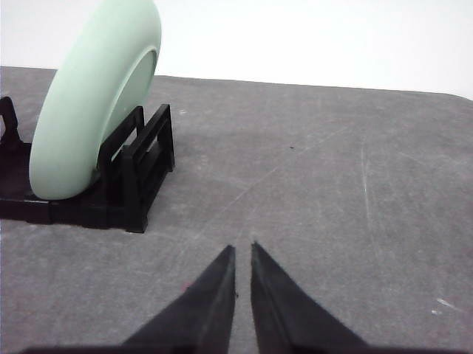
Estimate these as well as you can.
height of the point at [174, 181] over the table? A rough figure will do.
0 in.
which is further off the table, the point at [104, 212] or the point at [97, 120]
The point at [97, 120].
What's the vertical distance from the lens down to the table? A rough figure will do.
8 in.
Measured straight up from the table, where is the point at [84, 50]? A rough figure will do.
6 in.
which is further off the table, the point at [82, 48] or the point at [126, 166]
The point at [82, 48].
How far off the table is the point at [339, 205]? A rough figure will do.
0 in.
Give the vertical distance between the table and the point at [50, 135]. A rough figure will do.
4 in.
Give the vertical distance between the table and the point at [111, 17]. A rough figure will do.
7 in.
